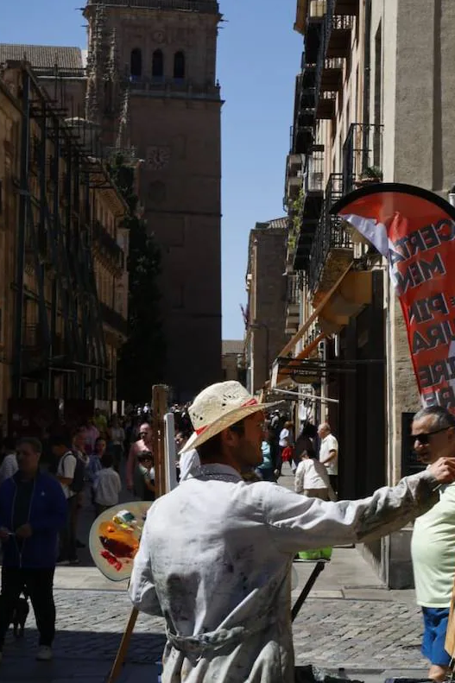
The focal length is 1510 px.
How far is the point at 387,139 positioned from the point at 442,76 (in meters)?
1.38

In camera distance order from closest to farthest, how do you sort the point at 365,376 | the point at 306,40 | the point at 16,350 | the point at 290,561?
1. the point at 290,561
2. the point at 365,376
3. the point at 306,40
4. the point at 16,350

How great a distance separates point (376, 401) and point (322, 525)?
1463 centimetres

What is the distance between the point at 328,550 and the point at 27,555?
4124 mm

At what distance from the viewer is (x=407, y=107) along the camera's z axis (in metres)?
15.8

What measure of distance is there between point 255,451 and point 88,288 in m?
53.9

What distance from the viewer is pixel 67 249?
54031 millimetres

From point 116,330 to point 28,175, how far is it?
89.5 feet

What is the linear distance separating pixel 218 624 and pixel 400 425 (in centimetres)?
1145

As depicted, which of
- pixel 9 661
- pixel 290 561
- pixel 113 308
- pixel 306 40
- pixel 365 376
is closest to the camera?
pixel 290 561

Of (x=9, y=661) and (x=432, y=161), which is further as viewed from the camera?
(x=432, y=161)

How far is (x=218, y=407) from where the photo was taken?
482cm

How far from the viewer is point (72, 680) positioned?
33.5ft

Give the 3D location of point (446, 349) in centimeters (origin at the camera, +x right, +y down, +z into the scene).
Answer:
(114, 4, 782)

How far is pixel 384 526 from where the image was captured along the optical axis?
4.52 metres

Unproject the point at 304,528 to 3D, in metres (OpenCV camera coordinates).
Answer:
(0.23, 0.56, 4.50)

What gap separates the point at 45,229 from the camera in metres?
48.7

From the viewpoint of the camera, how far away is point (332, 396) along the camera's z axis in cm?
2844

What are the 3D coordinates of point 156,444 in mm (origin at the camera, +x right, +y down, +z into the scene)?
(-412, 597, 8750)

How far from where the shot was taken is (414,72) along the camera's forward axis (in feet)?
52.1

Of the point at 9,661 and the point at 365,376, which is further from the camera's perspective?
the point at 365,376

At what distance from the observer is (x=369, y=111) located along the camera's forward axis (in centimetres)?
1948

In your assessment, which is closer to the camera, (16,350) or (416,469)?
(416,469)
